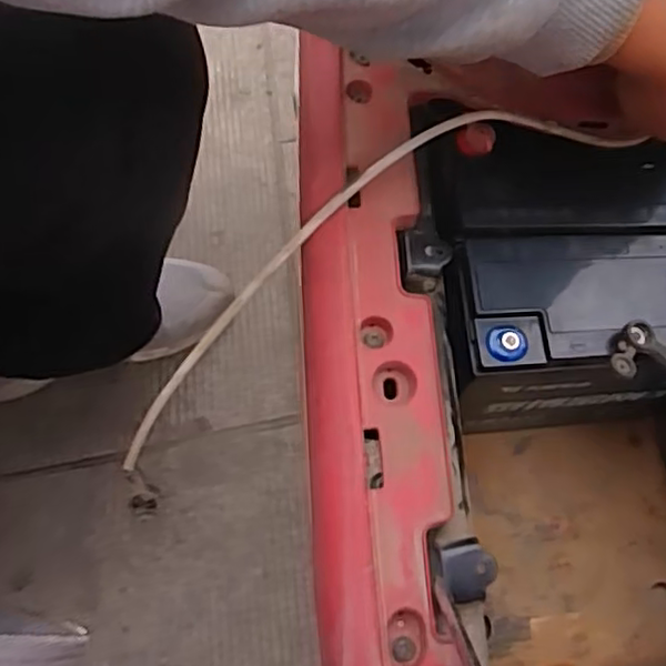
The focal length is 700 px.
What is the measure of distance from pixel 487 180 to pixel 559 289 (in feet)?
0.244

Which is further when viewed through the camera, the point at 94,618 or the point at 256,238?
the point at 256,238

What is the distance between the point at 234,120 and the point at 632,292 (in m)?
0.540

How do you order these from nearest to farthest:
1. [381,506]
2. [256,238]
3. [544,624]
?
[381,506]
[544,624]
[256,238]

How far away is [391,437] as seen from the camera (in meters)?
0.319

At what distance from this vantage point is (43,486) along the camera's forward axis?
0.676 meters

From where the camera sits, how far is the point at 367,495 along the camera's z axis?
312mm

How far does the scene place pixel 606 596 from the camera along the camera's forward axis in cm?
46.9

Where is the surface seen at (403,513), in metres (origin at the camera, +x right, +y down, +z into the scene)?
(0.032, 0.075, 0.310)

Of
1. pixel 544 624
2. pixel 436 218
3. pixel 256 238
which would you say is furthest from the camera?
pixel 256 238

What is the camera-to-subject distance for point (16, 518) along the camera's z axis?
0.666 m

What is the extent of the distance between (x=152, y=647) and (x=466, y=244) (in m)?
0.433

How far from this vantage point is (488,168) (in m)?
0.384

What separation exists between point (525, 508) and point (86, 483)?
38.5 cm

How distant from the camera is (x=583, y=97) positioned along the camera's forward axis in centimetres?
38.0

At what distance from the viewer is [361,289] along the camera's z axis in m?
0.341

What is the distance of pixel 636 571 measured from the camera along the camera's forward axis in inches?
18.71

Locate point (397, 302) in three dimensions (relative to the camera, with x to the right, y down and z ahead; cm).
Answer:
(3.3, -1.5, 34.0)

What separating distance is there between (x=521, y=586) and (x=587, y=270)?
0.224 m

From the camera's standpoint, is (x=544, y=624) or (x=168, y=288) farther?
(x=168, y=288)

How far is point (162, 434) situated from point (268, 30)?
46.8 centimetres

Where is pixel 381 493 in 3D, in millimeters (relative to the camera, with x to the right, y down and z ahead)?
(23, 67, 313)

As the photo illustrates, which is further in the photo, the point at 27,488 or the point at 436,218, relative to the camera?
the point at 27,488
